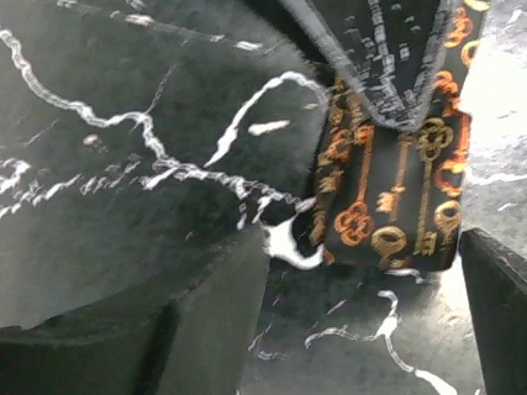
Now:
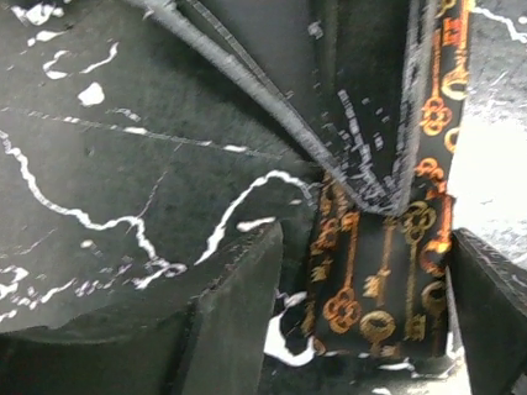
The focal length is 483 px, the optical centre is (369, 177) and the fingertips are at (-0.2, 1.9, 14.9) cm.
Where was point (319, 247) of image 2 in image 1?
[328, 157]
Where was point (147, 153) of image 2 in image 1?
[153, 45]
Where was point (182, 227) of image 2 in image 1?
[192, 127]
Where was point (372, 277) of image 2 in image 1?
[385, 193]
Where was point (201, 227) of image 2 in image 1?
[212, 128]
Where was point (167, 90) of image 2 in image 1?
out of view
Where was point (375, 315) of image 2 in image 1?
[387, 230]
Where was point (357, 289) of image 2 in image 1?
[370, 204]
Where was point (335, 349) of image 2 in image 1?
[344, 260]
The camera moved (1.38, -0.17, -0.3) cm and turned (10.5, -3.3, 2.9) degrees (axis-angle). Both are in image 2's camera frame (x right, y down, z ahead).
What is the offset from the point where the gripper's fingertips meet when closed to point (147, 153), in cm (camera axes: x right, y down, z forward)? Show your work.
In image 1: (153, 45)
Lens distortion: small
Corrected for the turn = (153, 45) rotated by (-10.5, 3.3, -2.9) degrees = (188, 148)
Disparity in x = 188 - 147 = 41 px
Pixels from centre = 188 - 369 = -181 px
Depth = (focal length * move right - pixels from centre * move ahead) / disparity = (483 * 1.38 - (-181) * (-0.3)) / 41 = (666.54 - 54.3) / 41 = 612.24 / 41 = 14.9 cm
Right of the camera = (x - centre x) * depth / focal length = (147 - 369) * 14.9 / 483 = -6.8 cm
Down from the camera = (y - centre y) * depth / focal length = (153 - 177) * 14.9 / 483 = -0.7 cm
From the fingertips = (right, down, depth) - fingertips = (-6.8, -0.7, 14.9) - (-0.2, 1.9, 14.9) = (-6.6, -2.6, 0.0) cm
Between the fingers? no
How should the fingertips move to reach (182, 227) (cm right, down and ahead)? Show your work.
In image 1: (192, 127)
Lens distortion: small
Corrected for the turn = (192, 127) rotated by (-10.5, 3.3, -2.9) degrees = (223, 224)
Disparity in x = 223 - 182 = 41 px
Pixels from centre = 223 - 369 = -146 px
Depth = (focal length * move right - pixels from centre * move ahead) / disparity = (483 * 1.38 - (-146) * (-0.3)) / 41 = (666.54 - 43.8) / 41 = 622.74 / 41 = 15.2 cm
Right of the camera = (x - centre x) * depth / focal length = (182 - 369) * 15.2 / 483 = -5.9 cm
Down from the camera = (y - centre y) * depth / focal length = (227 - 177) * 15.2 / 483 = 1.6 cm
From the fingertips = (right, down, depth) - fingertips = (-5.9, 1.6, 15.2) - (-0.2, 1.9, 14.9) = (-5.7, -0.3, 0.3) cm
Between the fingers? no
